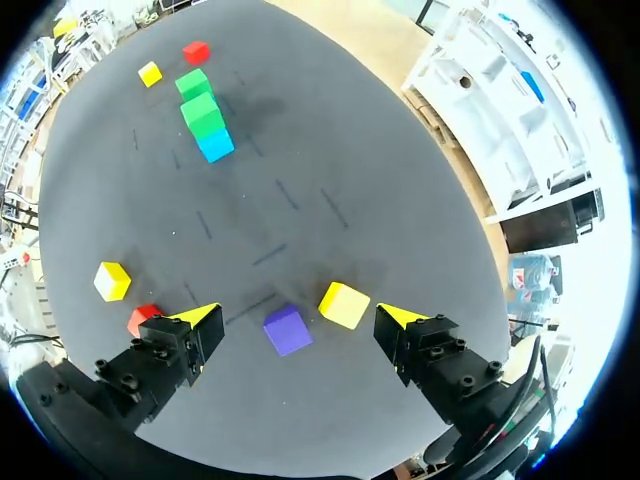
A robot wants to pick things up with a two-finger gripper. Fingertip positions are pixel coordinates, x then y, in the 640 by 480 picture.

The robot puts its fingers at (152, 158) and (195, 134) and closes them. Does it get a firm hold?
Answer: No

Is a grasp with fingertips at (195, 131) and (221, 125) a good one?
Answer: No

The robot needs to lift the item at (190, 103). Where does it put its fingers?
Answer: [[185, 141], [233, 116]]

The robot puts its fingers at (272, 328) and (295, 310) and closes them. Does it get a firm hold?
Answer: No

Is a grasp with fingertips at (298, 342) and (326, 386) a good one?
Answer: No

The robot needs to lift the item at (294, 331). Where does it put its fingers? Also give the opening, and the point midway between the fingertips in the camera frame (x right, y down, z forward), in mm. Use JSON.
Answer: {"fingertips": [[261, 332], [312, 318]], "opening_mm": 47, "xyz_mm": [-17, 82, 174]}

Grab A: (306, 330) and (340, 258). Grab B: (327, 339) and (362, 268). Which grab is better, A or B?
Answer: B

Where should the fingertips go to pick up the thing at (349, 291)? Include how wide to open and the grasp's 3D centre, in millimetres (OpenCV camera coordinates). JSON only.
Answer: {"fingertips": [[313, 319], [364, 285]], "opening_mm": 55, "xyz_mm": [30, 62, 181]}

